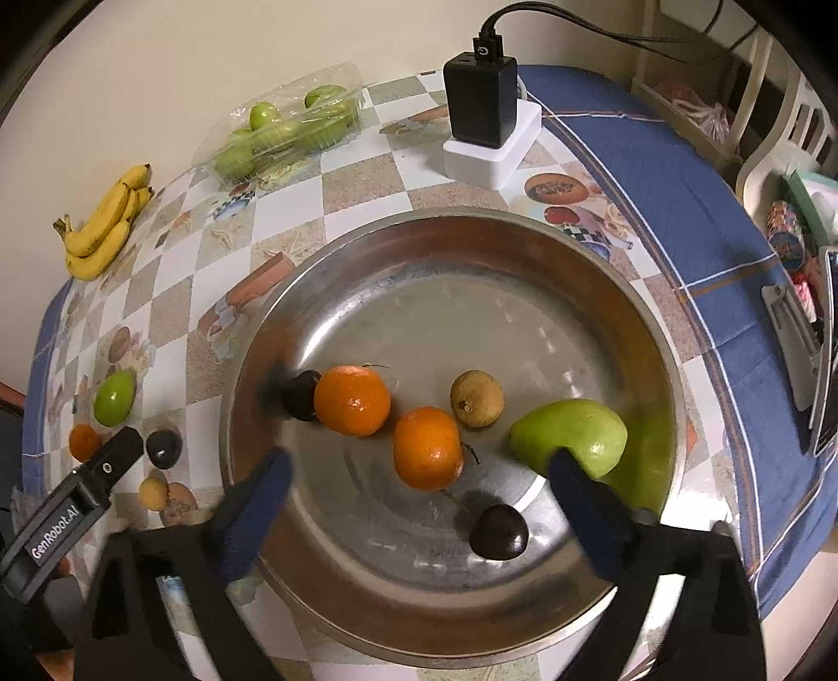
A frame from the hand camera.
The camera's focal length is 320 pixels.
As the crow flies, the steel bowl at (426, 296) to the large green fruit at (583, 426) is 0.11 meters.
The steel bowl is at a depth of 0.18 meters.
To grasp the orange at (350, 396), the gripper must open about 0.04 meters.
